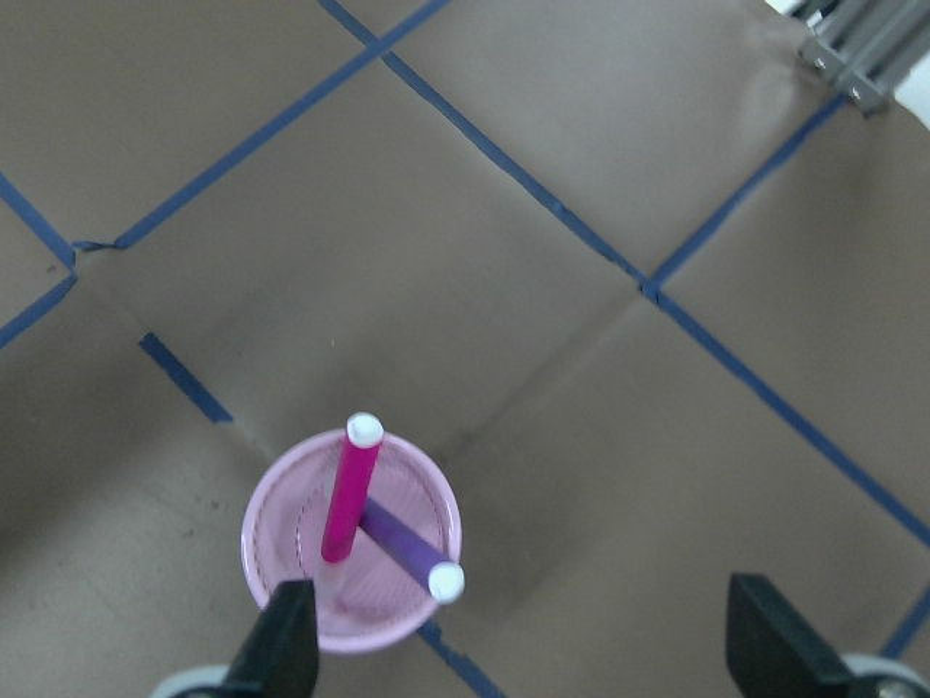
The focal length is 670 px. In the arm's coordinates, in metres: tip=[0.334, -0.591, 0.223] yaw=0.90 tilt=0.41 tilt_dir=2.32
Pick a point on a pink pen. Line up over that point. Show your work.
Pink pen: pixel (364, 439)
Spot straight below the gripper: (467, 578)
Gap right in the picture: about -0.048 m
Gap up in the picture: about 0.056 m
Picture right, in the arm's axes = (cos(yaw), sin(yaw)) = (cos(0.90), sin(0.90)) = (0.622, 0.783)
Picture up, in the arm's axes = (-sin(yaw), cos(yaw)) = (-0.783, 0.622)
Move = gap right * picture right + gap up * picture up = -0.048 * (0.622, 0.783) + 0.056 * (-0.783, 0.622) = (-0.074, -0.003) m
Target = tip + move = (0.334, -0.591) + (-0.074, -0.003) = (0.260, -0.594) m
Length of the move = sqrt((-0.074)^2 + (-0.003)^2) = 0.074 m
Lined up before the move (within 0.02 m)? 0.074 >= 0.02, so no
